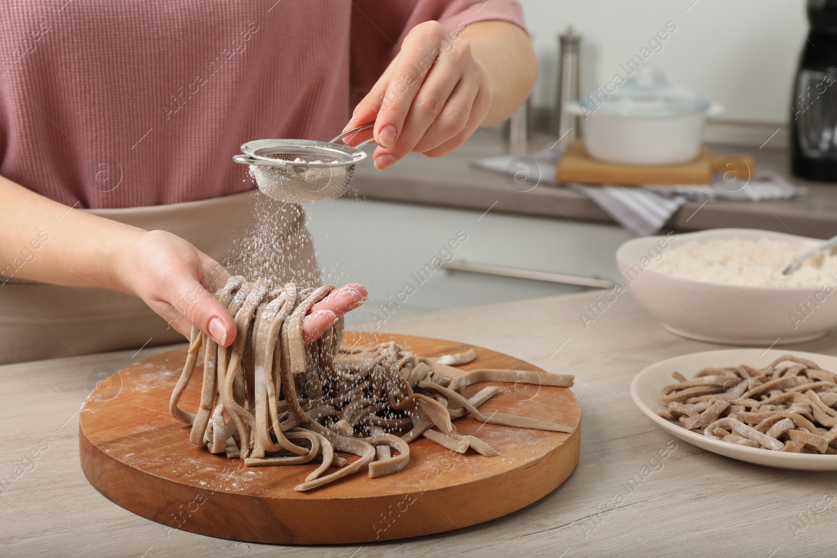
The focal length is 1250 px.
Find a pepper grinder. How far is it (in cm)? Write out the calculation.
Position in the image: (567, 87)
Opposite edges: (563, 149), (571, 25)
Apparent span = √((571 - 563)² + (149 - 25)²) = 124 px
Real span ≈ 21.8 cm
Distance from the camera = focal length · real span / apparent span = 1250 · 21.8 / 124 = 219.8 cm
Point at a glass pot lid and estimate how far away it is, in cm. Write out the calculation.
Position in the image: (644, 96)
Opposite edges: (581, 100), (708, 101)
Apparent span = √((708 - 581)² + (101 - 100)²) = 127 px
Real span ≈ 19.4 cm
Distance from the camera = focal length · real span / apparent span = 1250 · 19.4 / 127 = 190.9 cm
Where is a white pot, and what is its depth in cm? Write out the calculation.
Position in the image: (641, 136)
Opposite edges: (583, 131), (700, 136)
Apparent span = √((700 - 583)² + (136 - 131)²) = 117 px
Real span ≈ 17.9 cm
Distance from the camera = focal length · real span / apparent span = 1250 · 17.9 / 117 = 191.2 cm
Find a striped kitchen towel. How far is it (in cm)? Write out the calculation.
Position in the image: (672, 196)
Opposite edges: (570, 186), (804, 188)
Apparent span = √((804 - 570)² + (188 - 186)²) = 234 px
Real span ≈ 34.6 cm
Distance from the camera = focal length · real span / apparent span = 1250 · 34.6 / 234 = 184.8 cm
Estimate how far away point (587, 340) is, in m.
1.39
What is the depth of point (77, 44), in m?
1.31
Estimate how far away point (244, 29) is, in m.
1.35
